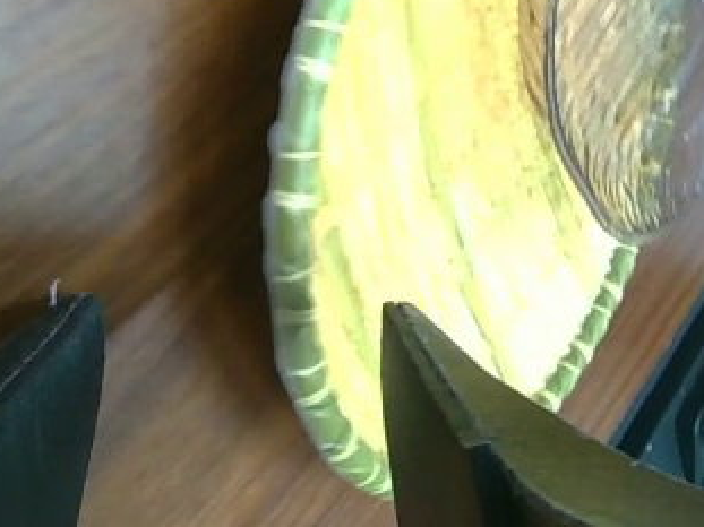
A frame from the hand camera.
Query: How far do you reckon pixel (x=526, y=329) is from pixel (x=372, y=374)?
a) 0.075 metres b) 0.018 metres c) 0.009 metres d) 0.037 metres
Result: a)
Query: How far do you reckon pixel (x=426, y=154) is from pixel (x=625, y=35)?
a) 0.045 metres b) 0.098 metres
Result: b)
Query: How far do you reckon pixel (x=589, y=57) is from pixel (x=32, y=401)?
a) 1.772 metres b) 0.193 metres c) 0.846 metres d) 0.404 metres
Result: b)
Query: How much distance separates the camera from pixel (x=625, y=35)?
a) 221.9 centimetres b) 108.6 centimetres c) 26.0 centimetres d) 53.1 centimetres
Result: c)
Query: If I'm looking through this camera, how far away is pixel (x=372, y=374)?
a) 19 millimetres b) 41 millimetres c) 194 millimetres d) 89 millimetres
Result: c)
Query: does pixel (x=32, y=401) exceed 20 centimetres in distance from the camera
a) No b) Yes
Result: a)
